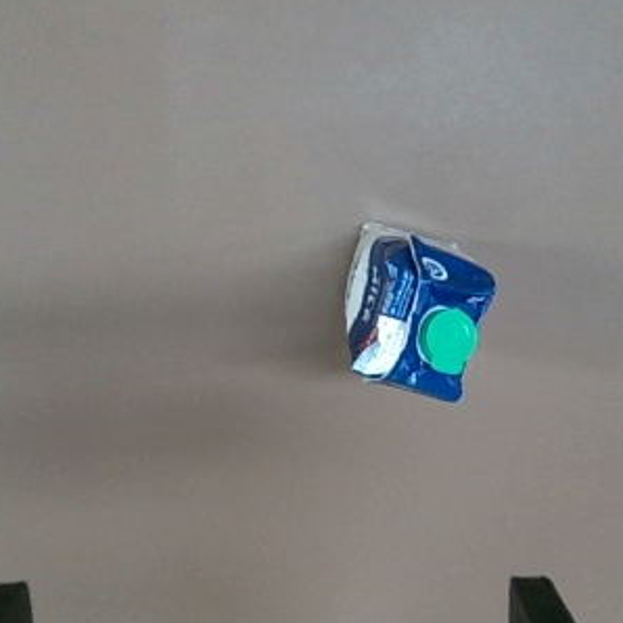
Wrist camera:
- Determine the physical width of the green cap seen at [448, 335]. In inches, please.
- 1.2 inches
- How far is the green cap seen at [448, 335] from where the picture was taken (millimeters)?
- 439 millimeters
